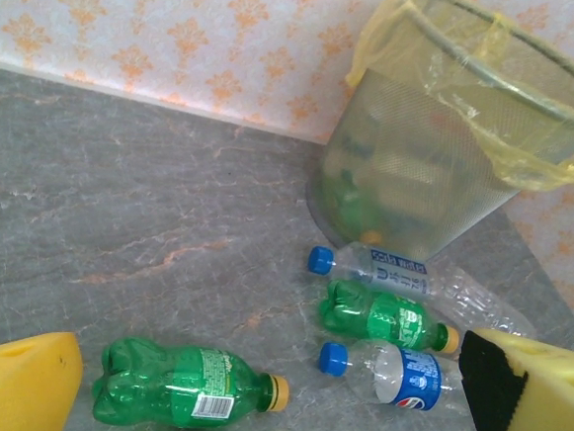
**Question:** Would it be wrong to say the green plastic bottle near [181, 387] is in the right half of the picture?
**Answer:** Yes.

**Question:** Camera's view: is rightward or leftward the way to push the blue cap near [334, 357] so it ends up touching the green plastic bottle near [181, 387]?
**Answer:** Leftward.

